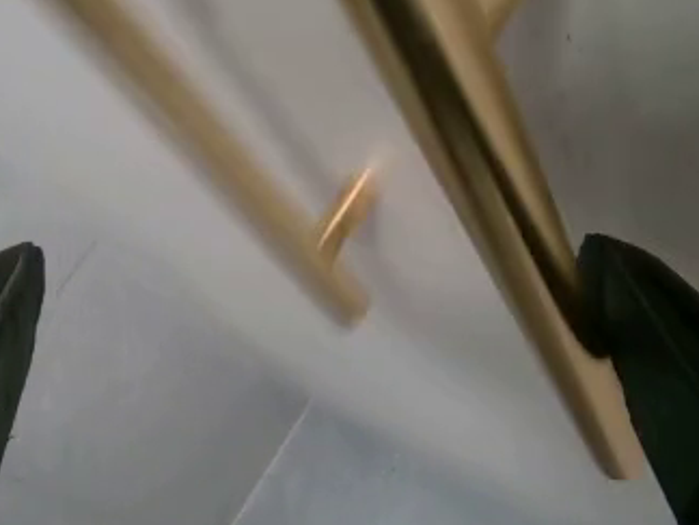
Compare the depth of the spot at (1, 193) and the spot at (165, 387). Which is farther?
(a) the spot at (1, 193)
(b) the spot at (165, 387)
(b) the spot at (165, 387)
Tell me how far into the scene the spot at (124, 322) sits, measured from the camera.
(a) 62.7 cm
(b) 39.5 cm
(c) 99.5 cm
(a) 62.7 cm
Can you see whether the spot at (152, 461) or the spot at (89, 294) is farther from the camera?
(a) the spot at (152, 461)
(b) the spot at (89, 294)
(a) the spot at (152, 461)
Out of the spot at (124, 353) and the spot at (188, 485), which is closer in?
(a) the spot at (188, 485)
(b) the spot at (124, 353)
(b) the spot at (124, 353)
